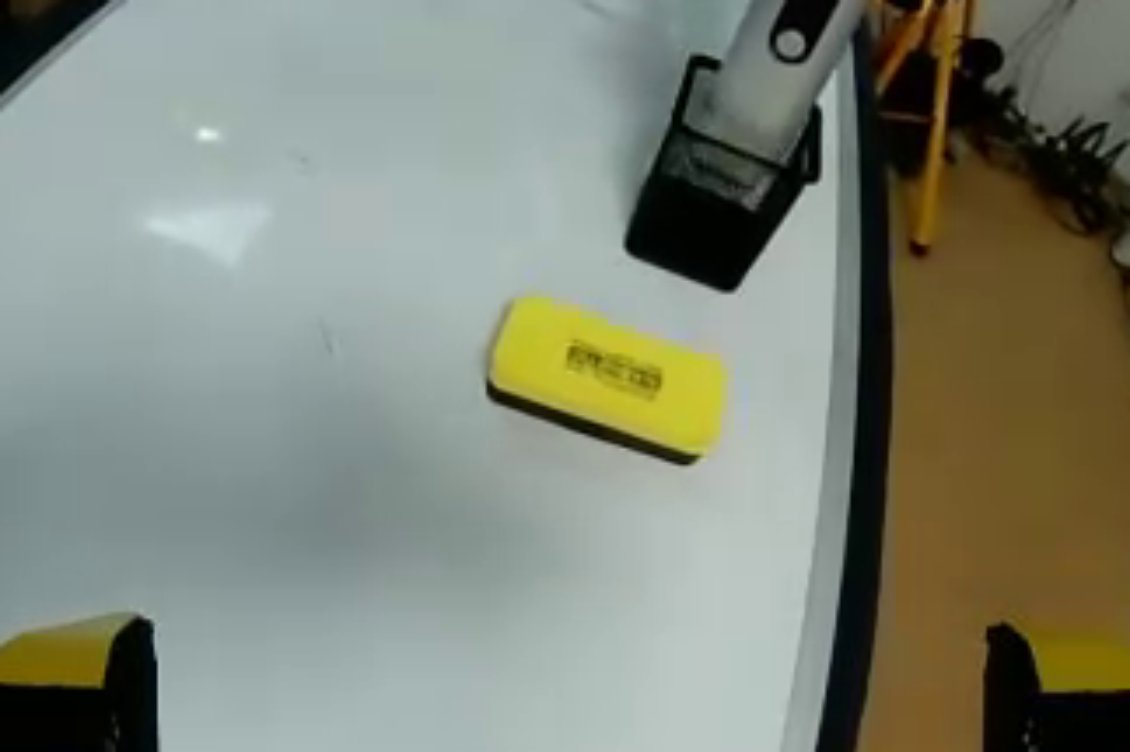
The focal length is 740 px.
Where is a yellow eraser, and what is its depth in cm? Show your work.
Pixel: (627, 386)
Endpoints: (499, 341), (717, 418)
Apparent size = √((717 - 499)² + (418 - 341)²) = 231 px
True size ≈ 10.7 cm
Depth = focal length × true size / apparent size = 740 × 10.7 / 231 = 34.3 cm
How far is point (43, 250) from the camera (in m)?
0.33
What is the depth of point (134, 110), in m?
0.40
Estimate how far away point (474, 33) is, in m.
0.52
